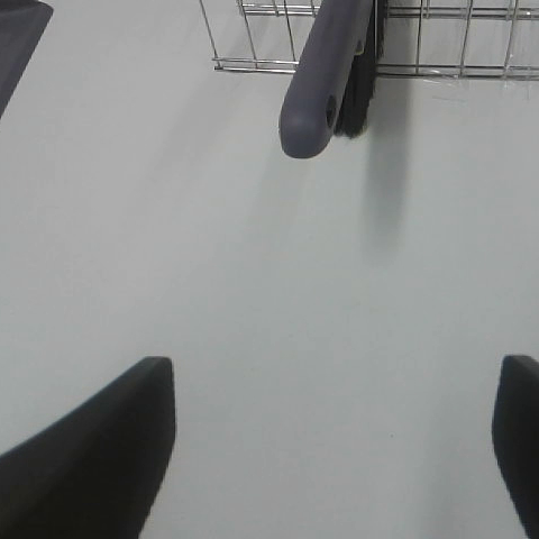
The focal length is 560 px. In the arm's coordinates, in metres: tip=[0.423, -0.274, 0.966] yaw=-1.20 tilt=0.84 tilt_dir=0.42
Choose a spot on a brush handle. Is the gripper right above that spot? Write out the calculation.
Brush handle: at (314, 96)
Going straight down, the gripper lands at: (348, 487)
Gap right in the picture: about -0.013 m
Gap up in the picture: about 0.184 m
Picture right, in the arm's axes = (cos(yaw), sin(yaw)) = (cos(-1.20), sin(-1.20)) = (0.362, -0.932)
Picture up, in the arm's axes = (-sin(yaw), cos(yaw)) = (0.932, 0.362)
Move = gap right * picture right + gap up * picture up = -0.013 * (0.362, -0.932) + 0.184 * (0.932, 0.362) = (0.167, 0.079) m
Goal = tip + move = (0.423, -0.274) + (0.167, 0.079) = (0.590, -0.195) m
Distance to move = sqrt(0.167^2 + 0.079^2) = 0.185 m
Lined up (within 0.02 m)? 0.185 >= 0.02, so no
